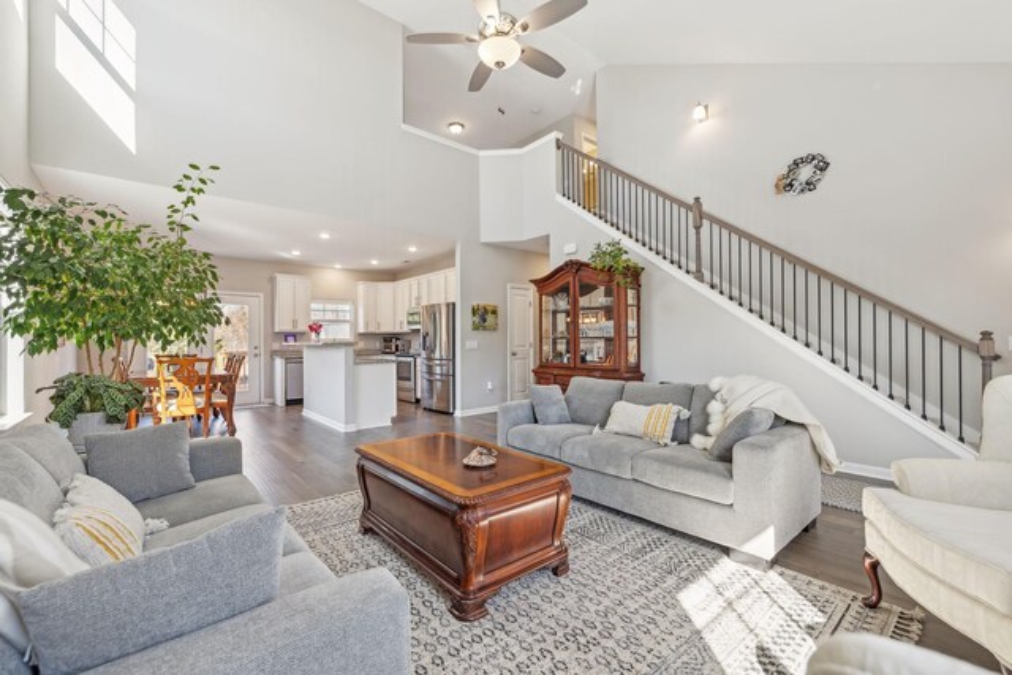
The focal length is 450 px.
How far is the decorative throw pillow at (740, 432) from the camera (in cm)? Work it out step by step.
Edges: (710, 456), (769, 410)
Physical size ≈ 41.8 cm
Apparent size = sqrt((769 - 710)^2 + (456 - 410)^2) = 75 px
Depth = focal length * physical size / apparent size = 450 * 41.8 / 75 = 250.8 cm
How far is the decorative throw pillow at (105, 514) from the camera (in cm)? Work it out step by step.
Edges: (64, 491), (142, 552)
Physical size ≈ 31.3 cm
Apparent size = sqrt((142 - 64)^2 + (552 - 491)^2) = 99 px
Depth = focal length * physical size / apparent size = 450 * 31.3 / 99 = 142.3 cm
